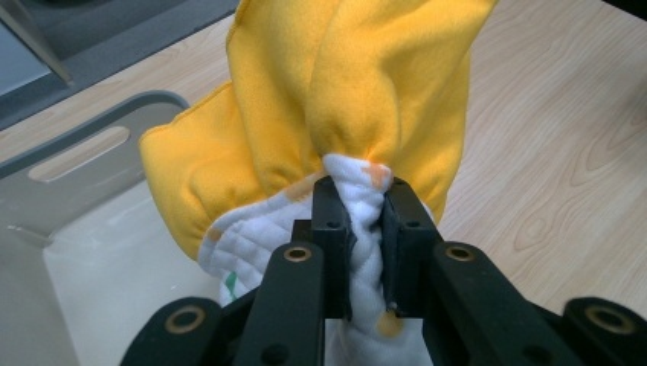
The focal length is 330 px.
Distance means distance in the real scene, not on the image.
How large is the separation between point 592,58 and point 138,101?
51.7cm

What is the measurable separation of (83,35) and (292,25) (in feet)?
5.600

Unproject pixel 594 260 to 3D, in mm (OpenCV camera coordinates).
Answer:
(241, 68, 292)

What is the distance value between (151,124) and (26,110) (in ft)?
3.955

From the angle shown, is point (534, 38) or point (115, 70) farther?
point (115, 70)

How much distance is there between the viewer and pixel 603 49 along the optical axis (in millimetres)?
414

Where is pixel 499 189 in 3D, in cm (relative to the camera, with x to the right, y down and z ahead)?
(17.5, 0.7, 32.8)

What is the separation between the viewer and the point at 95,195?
12.57 inches

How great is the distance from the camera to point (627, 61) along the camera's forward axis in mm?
403

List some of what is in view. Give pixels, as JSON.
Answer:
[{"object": "grey bin", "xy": [83, 153]}]

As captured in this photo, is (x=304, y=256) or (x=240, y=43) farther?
(x=240, y=43)

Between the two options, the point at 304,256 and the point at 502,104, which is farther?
the point at 502,104

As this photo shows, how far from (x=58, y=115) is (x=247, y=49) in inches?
15.62

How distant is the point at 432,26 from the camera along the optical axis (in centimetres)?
8.0

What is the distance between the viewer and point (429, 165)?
0.112m

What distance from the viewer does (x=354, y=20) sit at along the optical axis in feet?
0.257

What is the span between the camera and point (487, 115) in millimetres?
372

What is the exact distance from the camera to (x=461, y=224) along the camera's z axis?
1.024ft
